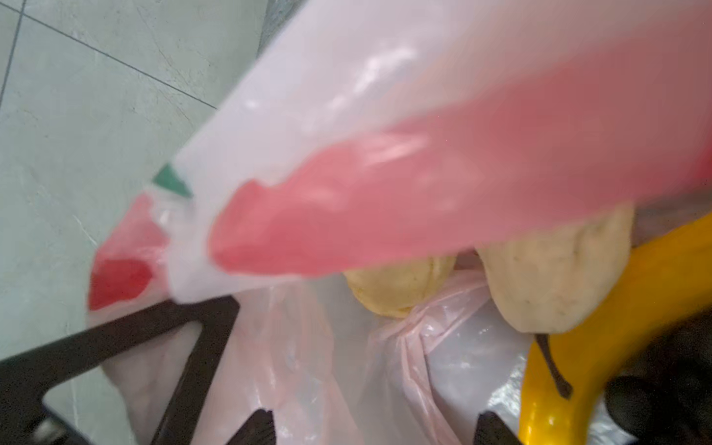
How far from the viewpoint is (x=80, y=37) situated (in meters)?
0.35

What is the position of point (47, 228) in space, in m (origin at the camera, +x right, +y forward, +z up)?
(-0.305, 0.347, -0.006)

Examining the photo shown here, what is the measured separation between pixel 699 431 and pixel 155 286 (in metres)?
0.18

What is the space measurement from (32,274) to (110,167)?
12.2cm

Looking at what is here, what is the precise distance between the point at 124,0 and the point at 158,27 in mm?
34

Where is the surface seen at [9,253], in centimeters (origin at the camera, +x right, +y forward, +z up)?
(-32.6, 33.1, -2.8)

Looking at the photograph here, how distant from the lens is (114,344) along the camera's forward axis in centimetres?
10.7

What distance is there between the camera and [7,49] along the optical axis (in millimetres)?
319

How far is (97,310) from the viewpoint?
0.12 meters

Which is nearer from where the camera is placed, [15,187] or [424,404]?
[424,404]

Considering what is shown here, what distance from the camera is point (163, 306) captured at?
12.0 centimetres

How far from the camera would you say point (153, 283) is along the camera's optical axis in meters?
0.12

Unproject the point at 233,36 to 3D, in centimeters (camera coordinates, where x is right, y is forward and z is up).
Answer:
(-16.1, 45.9, 23.1)

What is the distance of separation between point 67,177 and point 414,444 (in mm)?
402

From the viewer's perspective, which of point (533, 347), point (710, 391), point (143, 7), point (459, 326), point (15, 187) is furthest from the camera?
point (143, 7)

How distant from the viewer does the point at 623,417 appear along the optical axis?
4.12 inches

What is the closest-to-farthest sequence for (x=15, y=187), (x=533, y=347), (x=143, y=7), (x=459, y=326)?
(x=533, y=347), (x=459, y=326), (x=15, y=187), (x=143, y=7)

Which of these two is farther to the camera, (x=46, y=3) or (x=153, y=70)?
(x=153, y=70)

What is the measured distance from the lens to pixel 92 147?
0.37 metres

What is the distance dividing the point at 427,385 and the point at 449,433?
24 mm

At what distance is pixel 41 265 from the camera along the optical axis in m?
0.35

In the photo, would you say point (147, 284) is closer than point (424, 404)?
Yes
